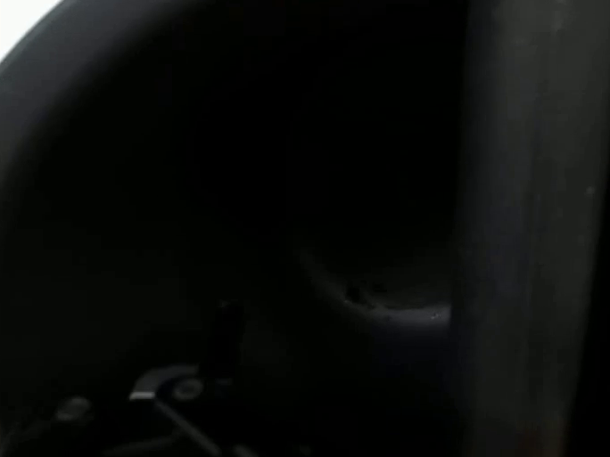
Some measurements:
<question>Estimate the camera's range to the spot at <519, 266>. Use mm. Digits only.</question>
<answer>122</answer>
<question>How much is the distance from the spot at <553, 204> to the spot at <556, 277> in mm? Digits only.</question>
<answer>14</answer>
<question>Find the distance between the spot at <553, 204> and the camera. Use mm. Digits only.</question>
<answer>117</answer>
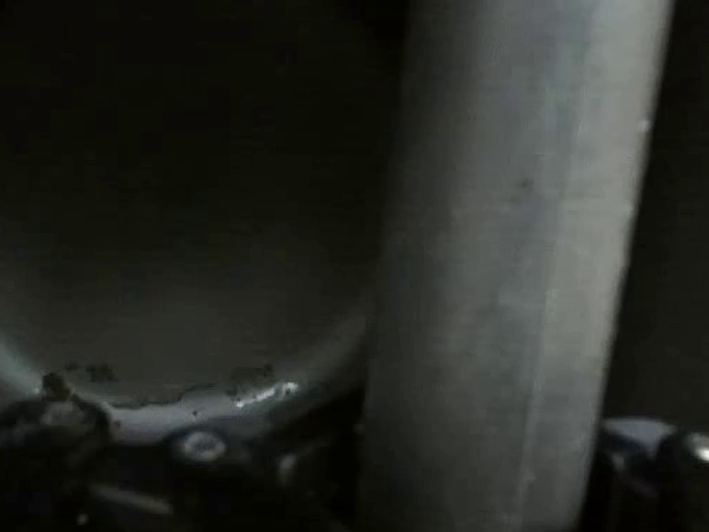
<question>Estimate the camera's range to the spot at <207, 383>. Use mm. Digits only.</question>
<answer>219</answer>
<question>How much is the distance from the spot at <223, 462> to the spot at <201, 527> in mm? Digits only.</question>
<answer>13</answer>
<question>Find the distance between the spot at <38, 508> and the camera. Use mm. Digits only.</question>
<answer>106</answer>
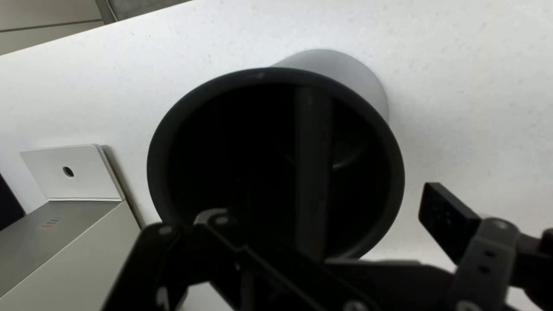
<question>Estimate the camera's range to the spot at <365, 297>. Use mm. Digits only.</question>
<answer>73</answer>
<question>How much is the distance from the spot at <522, 108> to the spot at <525, 252> in mm? Digits only.</question>
<answer>244</answer>
<question>Find the distance between the spot at <525, 252> and the camera. Use mm. Digits only.</question>
<answer>111</answer>
